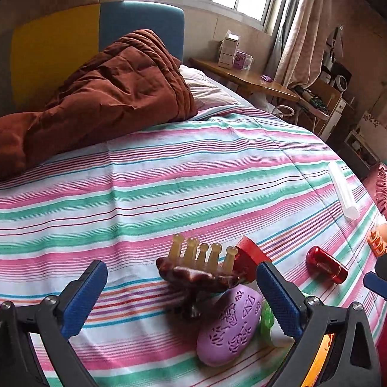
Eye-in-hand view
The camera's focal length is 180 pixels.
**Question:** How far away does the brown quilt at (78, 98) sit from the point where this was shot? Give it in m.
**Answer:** 0.199 m

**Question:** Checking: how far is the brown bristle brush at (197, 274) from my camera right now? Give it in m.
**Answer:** 0.107 m

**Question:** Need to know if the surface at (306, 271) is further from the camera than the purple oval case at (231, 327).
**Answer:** Yes

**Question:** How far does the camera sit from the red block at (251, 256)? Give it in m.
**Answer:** 0.147 m

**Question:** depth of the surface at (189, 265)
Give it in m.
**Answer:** 0.112 m

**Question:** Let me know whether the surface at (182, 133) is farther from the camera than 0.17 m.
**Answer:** Yes

